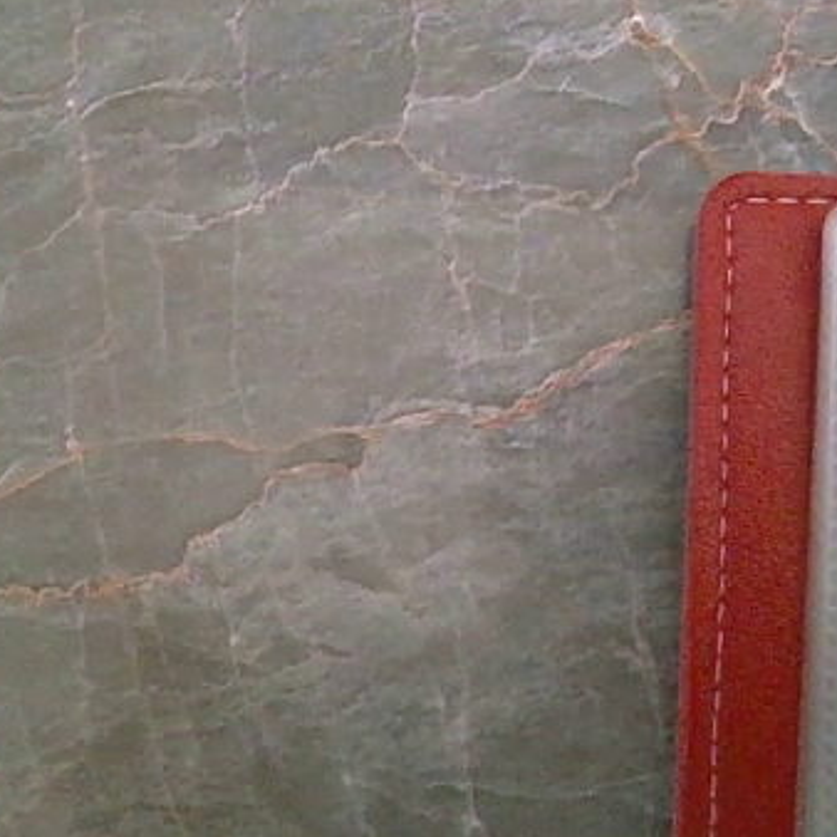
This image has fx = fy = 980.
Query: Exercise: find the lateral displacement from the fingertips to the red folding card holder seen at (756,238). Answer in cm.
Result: Right 3.4 cm
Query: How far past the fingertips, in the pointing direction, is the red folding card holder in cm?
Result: ~3.3 cm
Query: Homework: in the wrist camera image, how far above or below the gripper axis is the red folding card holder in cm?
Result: Up 3.6 cm
